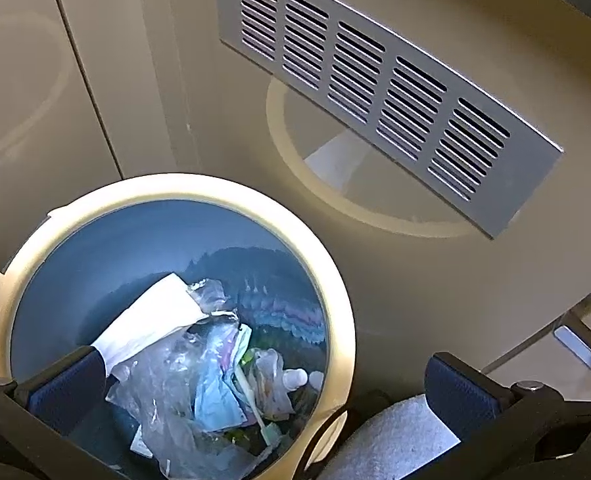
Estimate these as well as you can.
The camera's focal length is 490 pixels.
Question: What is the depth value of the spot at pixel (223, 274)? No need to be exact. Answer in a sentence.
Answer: In this image, the depth of the spot at pixel (223, 274) is roughly 555 millimetres.

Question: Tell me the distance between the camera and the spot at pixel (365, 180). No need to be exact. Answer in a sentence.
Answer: Judging by eye, the spot at pixel (365, 180) is 361 millimetres from the camera.

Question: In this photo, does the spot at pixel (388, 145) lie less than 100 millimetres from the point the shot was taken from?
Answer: no

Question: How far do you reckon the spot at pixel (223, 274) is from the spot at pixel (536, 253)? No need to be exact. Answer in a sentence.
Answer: The real-world distance between the spot at pixel (223, 274) and the spot at pixel (536, 253) is approximately 364 millimetres.

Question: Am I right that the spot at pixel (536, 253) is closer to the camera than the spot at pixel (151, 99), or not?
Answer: yes

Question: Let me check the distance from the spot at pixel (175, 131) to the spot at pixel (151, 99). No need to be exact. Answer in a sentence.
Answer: The distance separating the spot at pixel (175, 131) and the spot at pixel (151, 99) is roughly 61 millimetres.

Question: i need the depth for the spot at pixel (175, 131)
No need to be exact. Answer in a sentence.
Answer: Measured from the camera, the spot at pixel (175, 131) is 551 millimetres away.

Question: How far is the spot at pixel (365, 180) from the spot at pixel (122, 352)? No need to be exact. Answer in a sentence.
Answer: The spot at pixel (122, 352) lies at a distance from the spot at pixel (365, 180) of about 334 millimetres.

